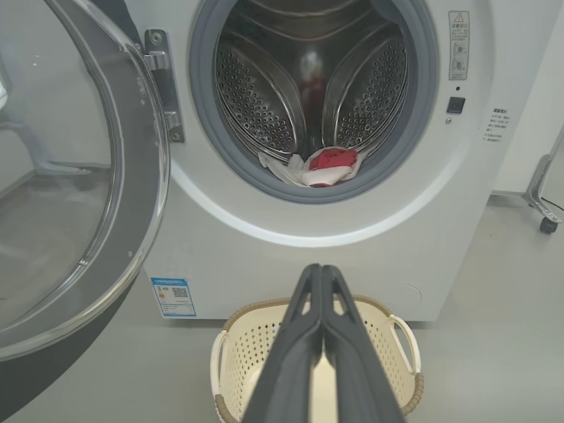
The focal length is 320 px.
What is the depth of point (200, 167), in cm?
46.3
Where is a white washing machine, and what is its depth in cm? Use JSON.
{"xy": [446, 79], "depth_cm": 40.6}
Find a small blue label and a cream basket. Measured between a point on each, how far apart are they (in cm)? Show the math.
Small blue label: at (172, 293), depth ≈ 58.2 cm
Cream basket: at (243, 341), depth ≈ 52.5 cm
Difference in the image plane ≈ 16.2 cm
Depth difference = 58.2 − 52.5 = 5.7 cm
Distance = √(difference in the image plane² + depth difference²) = √(16.2² + 5.7²) = 17.2 cm
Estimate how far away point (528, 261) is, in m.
0.970
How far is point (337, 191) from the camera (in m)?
0.492
